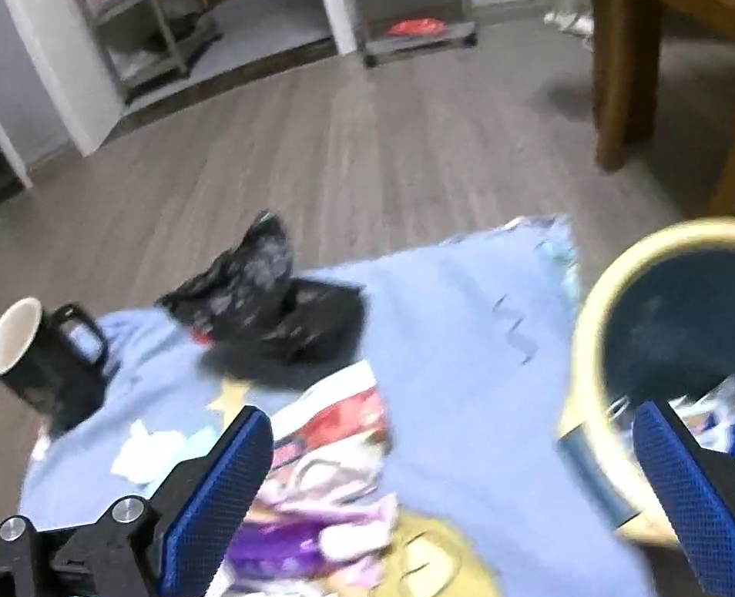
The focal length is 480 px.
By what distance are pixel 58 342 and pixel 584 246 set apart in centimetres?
69.0

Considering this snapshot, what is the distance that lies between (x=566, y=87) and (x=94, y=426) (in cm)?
111.7

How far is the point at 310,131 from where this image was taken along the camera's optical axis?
44.28 inches

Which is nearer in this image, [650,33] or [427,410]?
[427,410]

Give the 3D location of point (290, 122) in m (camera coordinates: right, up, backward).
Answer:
(-0.219, 0.460, -1.195)

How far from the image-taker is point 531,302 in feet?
1.104

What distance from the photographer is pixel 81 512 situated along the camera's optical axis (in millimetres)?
338

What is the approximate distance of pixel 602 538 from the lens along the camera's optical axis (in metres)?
0.219

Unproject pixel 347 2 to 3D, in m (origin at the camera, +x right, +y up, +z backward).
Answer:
(-0.101, 0.935, -1.307)

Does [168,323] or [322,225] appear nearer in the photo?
[168,323]

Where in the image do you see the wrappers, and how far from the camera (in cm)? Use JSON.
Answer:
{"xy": [324, 464], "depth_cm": 27.7}

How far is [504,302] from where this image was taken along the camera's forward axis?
342 millimetres

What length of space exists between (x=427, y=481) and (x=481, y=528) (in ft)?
0.153

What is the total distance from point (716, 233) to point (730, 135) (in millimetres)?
693

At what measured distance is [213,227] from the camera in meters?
0.976

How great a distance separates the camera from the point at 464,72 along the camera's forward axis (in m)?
1.134

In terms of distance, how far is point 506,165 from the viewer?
836mm

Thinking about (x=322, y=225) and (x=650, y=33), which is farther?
(x=322, y=225)
